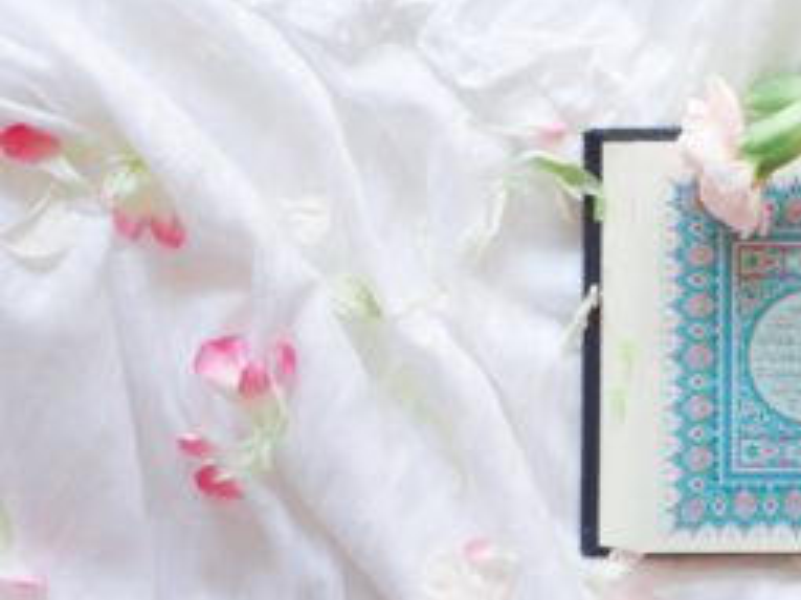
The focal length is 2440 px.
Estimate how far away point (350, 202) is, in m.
0.799
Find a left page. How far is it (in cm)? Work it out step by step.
Position in the image: (742, 372)
Edge pixels: (670, 142), (799, 551)
Apparent span = √((799 − 670)² + (551 − 142)²) = 429 px
Actual span ≈ 14.0 cm
Depth = focal length × actual span ÷ apparent span = 2440 × 14.0 ÷ 429 = 79.6 cm
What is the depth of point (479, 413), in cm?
79.4
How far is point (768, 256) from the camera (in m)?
0.798
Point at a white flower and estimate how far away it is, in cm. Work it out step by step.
Position in the image: (724, 161)
Edge pixels: (708, 83), (746, 234)
Apparent span = √((746 − 708)² + (234 − 83)²) = 156 px
Actual span ≈ 4.8 cm
Depth = focal length × actual span ÷ apparent span = 2440 × 4.8 ÷ 156 = 75.1 cm
